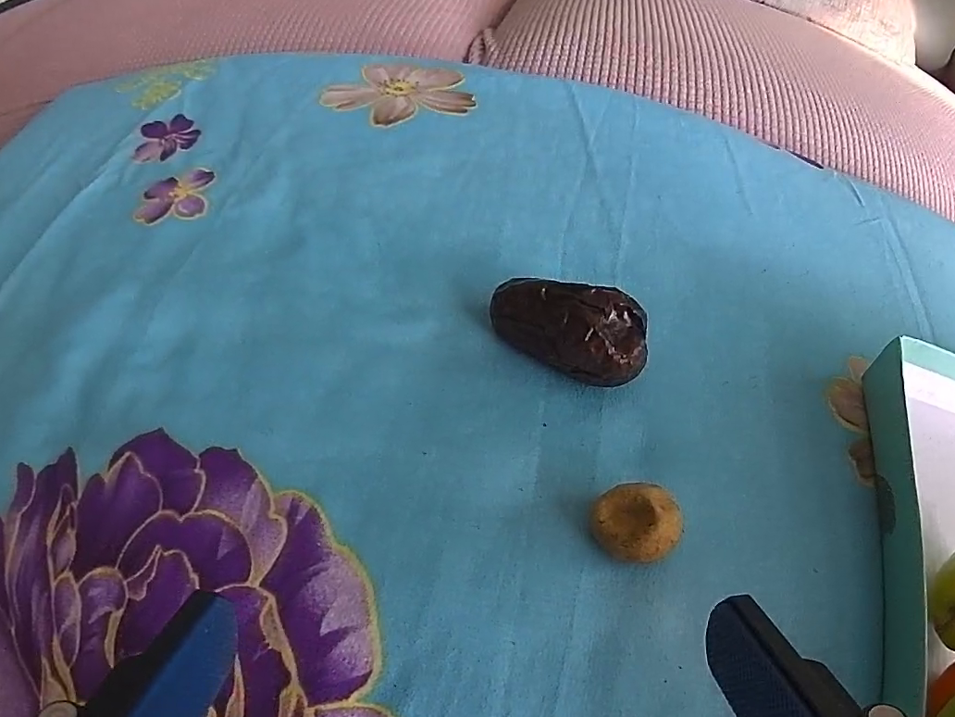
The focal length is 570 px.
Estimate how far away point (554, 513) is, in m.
0.17
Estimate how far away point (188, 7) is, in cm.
39.6
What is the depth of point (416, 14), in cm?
39.4
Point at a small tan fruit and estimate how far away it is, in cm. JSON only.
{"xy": [637, 522], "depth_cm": 15.2}
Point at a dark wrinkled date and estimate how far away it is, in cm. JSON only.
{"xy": [572, 344], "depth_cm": 17.6}
